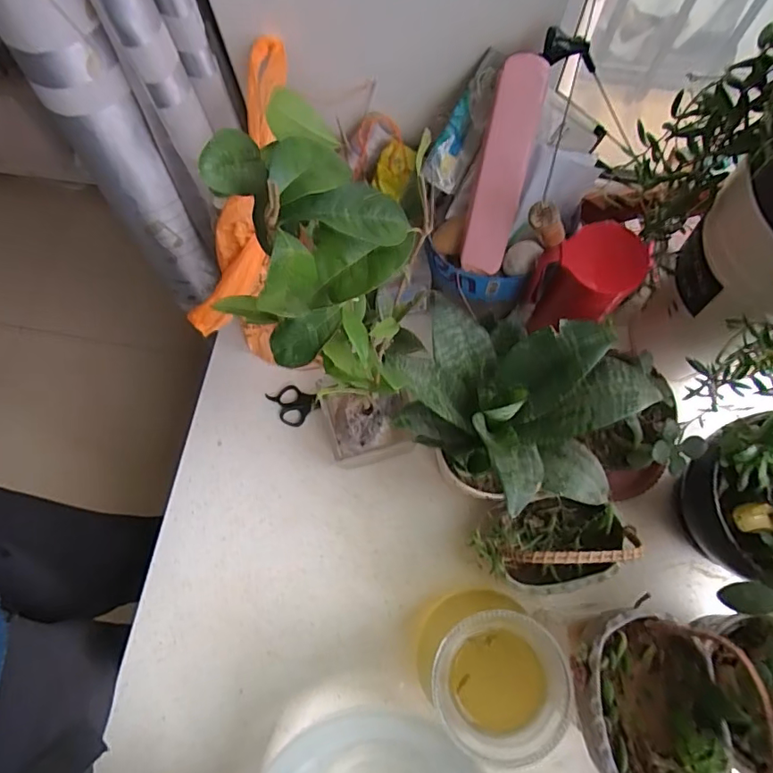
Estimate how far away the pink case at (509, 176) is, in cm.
50.0
